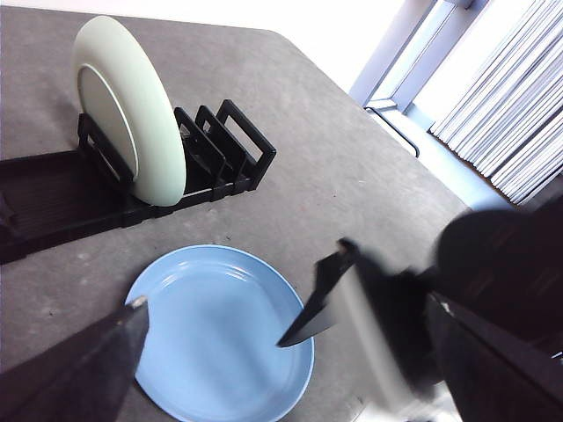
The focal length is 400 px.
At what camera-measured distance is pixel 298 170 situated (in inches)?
28.21

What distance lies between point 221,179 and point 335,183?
259 millimetres

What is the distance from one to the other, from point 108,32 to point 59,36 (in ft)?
1.28

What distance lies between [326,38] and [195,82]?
2.622 feet

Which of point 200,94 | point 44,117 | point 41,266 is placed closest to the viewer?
point 41,266

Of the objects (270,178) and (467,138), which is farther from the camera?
(467,138)

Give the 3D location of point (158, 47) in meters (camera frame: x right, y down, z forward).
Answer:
(-0.250, -0.316, 0.776)

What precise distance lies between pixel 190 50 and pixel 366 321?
0.78 metres

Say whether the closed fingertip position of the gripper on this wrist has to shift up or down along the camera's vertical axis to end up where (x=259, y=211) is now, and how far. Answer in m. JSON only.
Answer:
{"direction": "up", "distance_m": 0.029}

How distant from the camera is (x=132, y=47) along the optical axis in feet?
1.12

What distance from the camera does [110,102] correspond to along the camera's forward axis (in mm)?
374

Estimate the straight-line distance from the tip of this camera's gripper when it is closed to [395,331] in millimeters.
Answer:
91

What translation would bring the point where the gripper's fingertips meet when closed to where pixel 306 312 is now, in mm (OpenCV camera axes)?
(13, 48, 180)

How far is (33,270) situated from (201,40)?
2.190ft

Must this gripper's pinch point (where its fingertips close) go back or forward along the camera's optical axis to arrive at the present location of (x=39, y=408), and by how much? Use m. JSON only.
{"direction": "back", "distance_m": 0.046}

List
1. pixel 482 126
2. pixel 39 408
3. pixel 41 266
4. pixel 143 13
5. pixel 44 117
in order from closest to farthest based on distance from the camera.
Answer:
pixel 39 408 → pixel 41 266 → pixel 44 117 → pixel 143 13 → pixel 482 126

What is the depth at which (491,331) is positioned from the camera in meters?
0.10

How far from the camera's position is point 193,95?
2.371 feet

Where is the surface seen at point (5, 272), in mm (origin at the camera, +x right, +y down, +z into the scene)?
(-260, 56, 368)

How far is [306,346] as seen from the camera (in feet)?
1.44

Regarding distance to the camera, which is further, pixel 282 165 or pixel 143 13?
pixel 143 13

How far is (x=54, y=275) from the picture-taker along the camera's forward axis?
387 mm

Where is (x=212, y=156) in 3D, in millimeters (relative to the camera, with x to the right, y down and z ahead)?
(-102, -73, 535)

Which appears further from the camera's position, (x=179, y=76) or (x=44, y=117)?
(x=179, y=76)

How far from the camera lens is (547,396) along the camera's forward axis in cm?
7.2

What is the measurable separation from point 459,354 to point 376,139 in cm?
90.2

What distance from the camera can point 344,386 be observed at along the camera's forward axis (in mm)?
456
